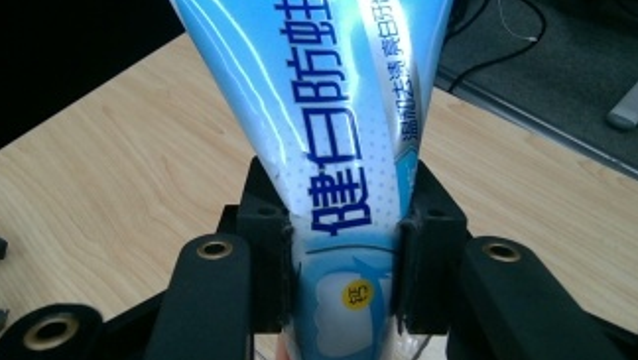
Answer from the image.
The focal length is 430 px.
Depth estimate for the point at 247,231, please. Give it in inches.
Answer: The point at 247,231 sits about 3.1 inches away.
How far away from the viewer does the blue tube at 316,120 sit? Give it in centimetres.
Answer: Estimated at 8.2 centimetres.
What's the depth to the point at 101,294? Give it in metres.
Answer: Close to 0.328 metres.
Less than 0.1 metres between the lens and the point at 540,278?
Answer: Yes
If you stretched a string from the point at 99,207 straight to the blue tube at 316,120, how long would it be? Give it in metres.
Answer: My estimate is 0.357 metres.
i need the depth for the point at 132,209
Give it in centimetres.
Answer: Looks like 37.2 centimetres.
